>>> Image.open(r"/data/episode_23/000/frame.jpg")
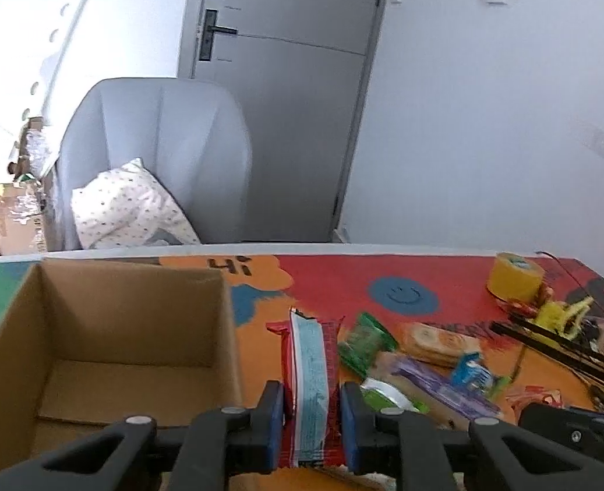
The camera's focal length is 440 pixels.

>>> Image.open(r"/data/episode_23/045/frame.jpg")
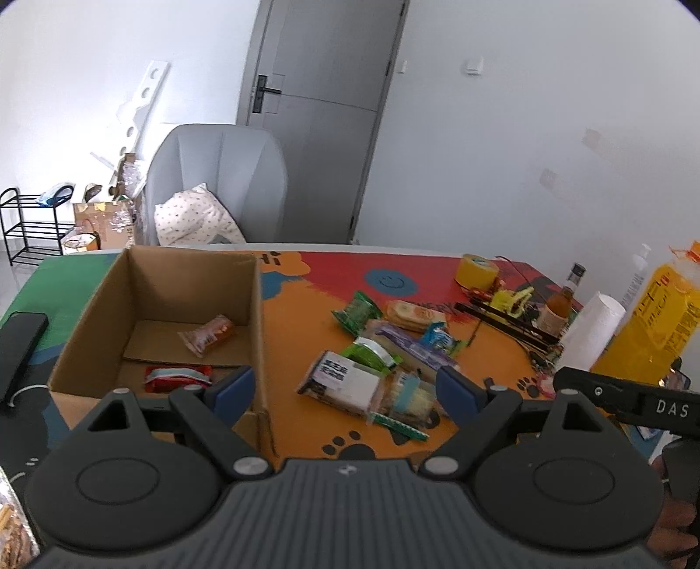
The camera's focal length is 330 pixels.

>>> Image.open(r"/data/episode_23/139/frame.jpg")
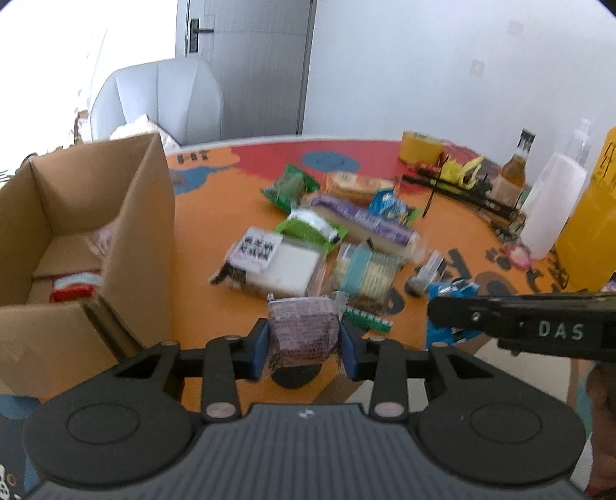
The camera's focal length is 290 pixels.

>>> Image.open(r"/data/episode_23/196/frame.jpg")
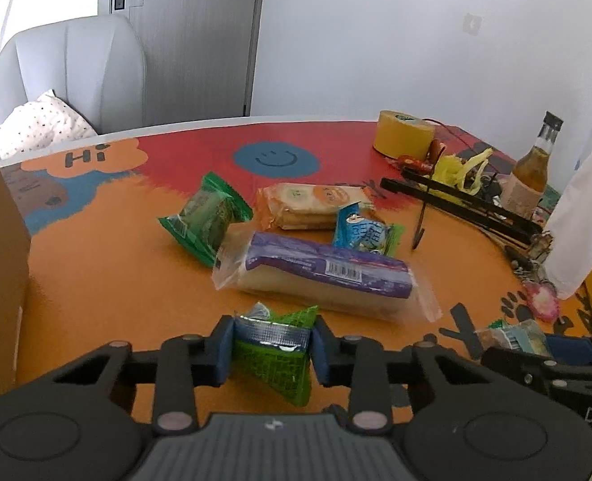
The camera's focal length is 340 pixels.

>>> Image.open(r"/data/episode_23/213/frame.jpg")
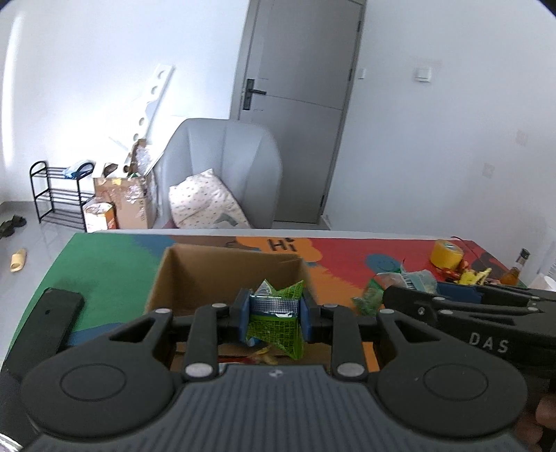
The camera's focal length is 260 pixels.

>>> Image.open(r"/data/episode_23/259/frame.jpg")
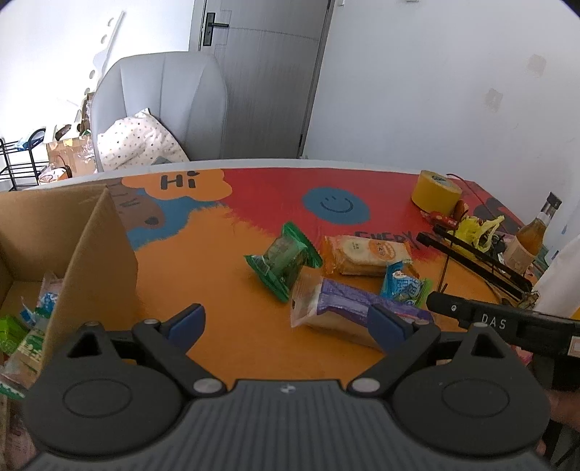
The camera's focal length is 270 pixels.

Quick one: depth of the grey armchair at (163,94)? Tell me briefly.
The grey armchair at (163,94) sits about 74 centimetres away.
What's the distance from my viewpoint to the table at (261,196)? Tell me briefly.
Looks like 35 centimetres.
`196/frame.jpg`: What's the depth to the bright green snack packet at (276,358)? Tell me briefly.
It's 13 centimetres away.
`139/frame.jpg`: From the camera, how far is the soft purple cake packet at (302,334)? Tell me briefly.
I'd estimate 13 centimetres.
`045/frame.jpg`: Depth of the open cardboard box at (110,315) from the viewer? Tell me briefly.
Depth: 25 centimetres.
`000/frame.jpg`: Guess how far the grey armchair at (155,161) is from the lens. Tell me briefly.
Roughly 104 centimetres from the viewpoint.
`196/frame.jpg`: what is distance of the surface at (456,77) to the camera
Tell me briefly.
Close to 71 centimetres.
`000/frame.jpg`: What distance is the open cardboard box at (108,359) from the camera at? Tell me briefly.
33 centimetres, roughly.
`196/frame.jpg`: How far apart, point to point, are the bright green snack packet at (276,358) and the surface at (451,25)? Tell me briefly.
They're about 90 centimetres apart.
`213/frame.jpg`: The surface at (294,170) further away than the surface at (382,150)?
Yes.
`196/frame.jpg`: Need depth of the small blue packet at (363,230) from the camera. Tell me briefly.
Around 24 centimetres.
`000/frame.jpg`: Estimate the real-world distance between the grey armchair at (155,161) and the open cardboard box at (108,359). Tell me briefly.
My estimate is 80 centimetres.
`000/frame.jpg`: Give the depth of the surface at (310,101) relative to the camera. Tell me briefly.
Looks like 196 centimetres.
